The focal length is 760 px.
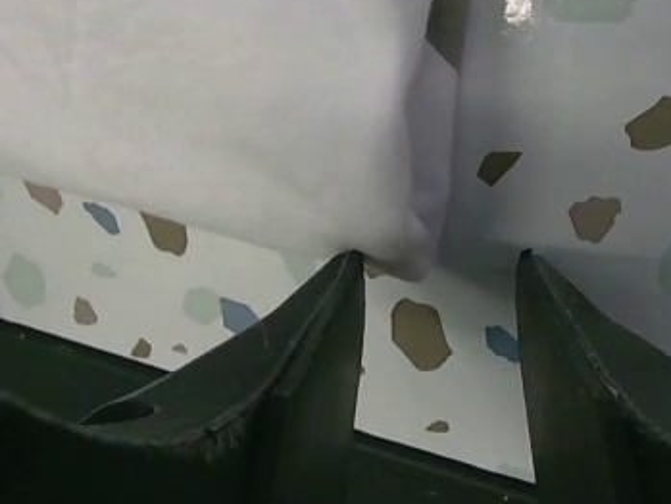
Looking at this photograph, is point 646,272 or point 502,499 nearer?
point 646,272

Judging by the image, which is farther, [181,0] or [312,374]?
[181,0]

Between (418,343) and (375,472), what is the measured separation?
4.4cm

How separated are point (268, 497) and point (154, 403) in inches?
0.62

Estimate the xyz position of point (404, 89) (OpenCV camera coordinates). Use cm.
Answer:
(1.1, -2.6, 11.8)

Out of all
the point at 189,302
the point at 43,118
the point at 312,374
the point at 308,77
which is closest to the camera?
the point at 312,374

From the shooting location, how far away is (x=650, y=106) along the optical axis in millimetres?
121

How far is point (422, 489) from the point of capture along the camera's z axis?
19.3cm

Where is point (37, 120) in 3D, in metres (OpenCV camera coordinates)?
(-0.059, -0.027, 0.158)

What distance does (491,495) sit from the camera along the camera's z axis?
0.600 ft

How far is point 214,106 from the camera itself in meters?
0.134

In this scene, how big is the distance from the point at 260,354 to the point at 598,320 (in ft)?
0.154

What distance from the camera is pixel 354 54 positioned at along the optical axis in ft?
0.385

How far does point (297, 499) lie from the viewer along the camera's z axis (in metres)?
0.089

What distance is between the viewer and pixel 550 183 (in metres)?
0.138

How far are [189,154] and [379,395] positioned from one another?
0.078 metres

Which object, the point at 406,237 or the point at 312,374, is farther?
the point at 406,237

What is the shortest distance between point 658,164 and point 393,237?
49mm

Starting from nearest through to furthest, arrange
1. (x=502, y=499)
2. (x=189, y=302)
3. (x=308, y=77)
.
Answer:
(x=308, y=77) → (x=502, y=499) → (x=189, y=302)

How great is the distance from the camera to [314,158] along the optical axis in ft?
0.424

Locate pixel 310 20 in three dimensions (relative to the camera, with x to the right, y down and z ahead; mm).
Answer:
(-4, -36, 118)

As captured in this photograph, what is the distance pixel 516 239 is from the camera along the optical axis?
147 millimetres

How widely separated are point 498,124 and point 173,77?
0.192 ft
